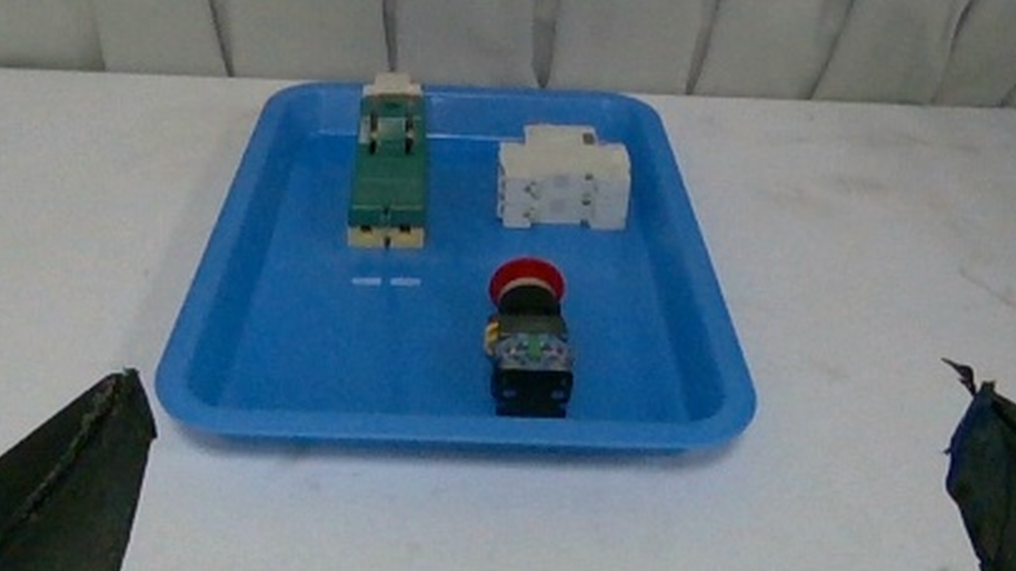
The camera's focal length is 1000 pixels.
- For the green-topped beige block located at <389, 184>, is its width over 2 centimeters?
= yes
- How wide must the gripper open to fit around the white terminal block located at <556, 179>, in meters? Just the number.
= 0.075
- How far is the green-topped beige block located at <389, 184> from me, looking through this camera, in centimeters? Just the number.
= 57.7
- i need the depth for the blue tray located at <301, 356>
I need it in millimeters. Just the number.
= 492
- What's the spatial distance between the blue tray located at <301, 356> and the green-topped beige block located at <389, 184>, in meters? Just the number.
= 0.125
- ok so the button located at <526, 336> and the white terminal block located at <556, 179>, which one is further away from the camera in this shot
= white terminal block
